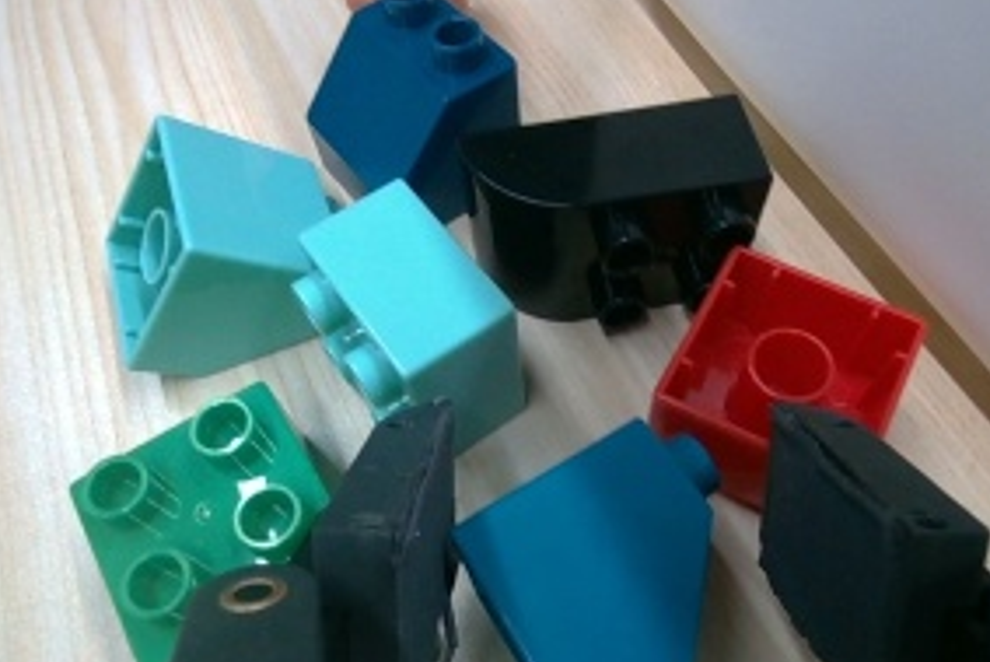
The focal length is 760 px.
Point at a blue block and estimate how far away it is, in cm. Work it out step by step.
Position in the image: (599, 586)
Opposite edges: (512, 653), (710, 535)
Apparent span = √((710 - 512)² + (653 - 535)²) = 230 px
Actual span ≈ 2.7 cm
Distance from the camera = focal length · actual span / apparent span = 760 · 2.7 / 230 = 8.9 cm
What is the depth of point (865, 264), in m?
0.145
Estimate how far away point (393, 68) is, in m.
0.137
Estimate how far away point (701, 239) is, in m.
0.124
